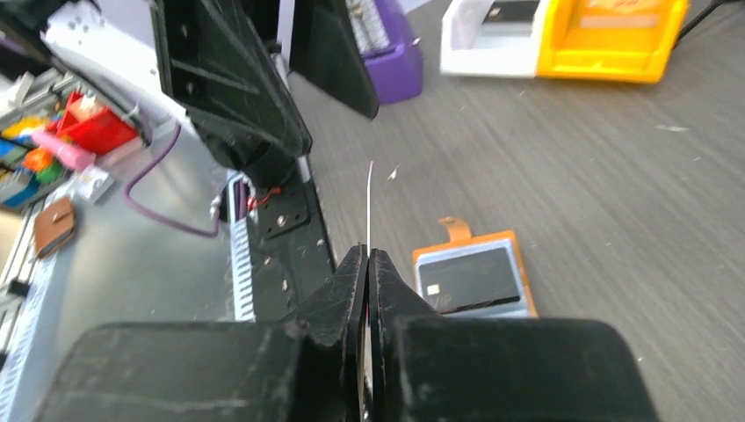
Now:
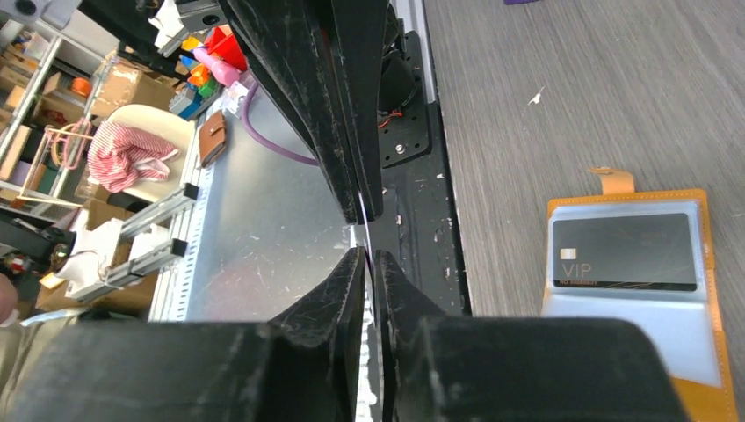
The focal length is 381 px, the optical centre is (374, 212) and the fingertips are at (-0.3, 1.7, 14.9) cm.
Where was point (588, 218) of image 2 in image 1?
[443, 259]
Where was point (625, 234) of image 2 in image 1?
[470, 268]
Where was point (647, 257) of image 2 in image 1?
[487, 282]
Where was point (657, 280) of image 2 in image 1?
[496, 298]
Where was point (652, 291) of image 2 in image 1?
[493, 306]
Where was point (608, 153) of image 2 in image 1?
[450, 213]
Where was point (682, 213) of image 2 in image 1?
[503, 247]
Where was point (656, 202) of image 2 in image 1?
[486, 242]
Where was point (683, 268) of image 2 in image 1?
[510, 286]
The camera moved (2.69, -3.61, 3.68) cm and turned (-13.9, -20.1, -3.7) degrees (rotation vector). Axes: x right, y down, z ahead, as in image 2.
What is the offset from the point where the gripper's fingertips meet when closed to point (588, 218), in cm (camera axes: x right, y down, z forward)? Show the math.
Match in image 1: (443, 259)
Lens distortion: small
Without the rotation = (443, 259) rotated by (13.9, 20.1, 3.7) degrees = (597, 175)
Parallax in y = 175 − 218 = -43 px
Pixels from centre = 175 − 212 = -37 px
Depth = (focal length × move down − pixels from centre × move ahead) / parallax = (381 × (-3.61) − (-37) × 3.68) / (-43) = (-1375.41 − (-136.16)) / (-43) = -1239.25 / (-43) = 28.8 cm
Right of the camera = (x − centre x) × depth / focal length = (588 − 374) × 28.8 / 381 = 16.2 cm
Down from the camera = (y − centre y) × depth / focal length = (218 − 212) × 28.8 / 381 = 0.5 cm
From the fingertips = (right, down, depth) − fingertips = (16.2, 0.5, 28.8) − (-0.3, 1.7, 14.9) = (16.5, -1.2, 13.9) cm
Between the fingers? no
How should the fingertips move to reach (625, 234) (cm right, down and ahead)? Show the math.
Match in image 1: (470, 268)
Lens distortion: small
Without the rotation = (470, 268) rotated by (13.9, 20.1, 3.7) degrees = (630, 188)
Parallax in y = 188 − 234 = -46 px
Pixels from centre = 188 − 212 = -24 px
Depth = (focal length × move down − pixels from centre × move ahead) / parallax = (381 × (-3.61) − (-24) × 3.68) / (-46) = (-1375.41 − (-88.32)) / (-46) = -1287.09 / (-46) = 28.0 cm
Right of the camera ≈ 18.6 cm
Down from the camera ≈ 1.6 cm
From the fingertips = (right, down, depth) − fingertips = (18.6, 1.6, 28.0) − (-0.3, 1.7, 14.9) = (18.9, -0.1, 13.1) cm
Between the fingers? no
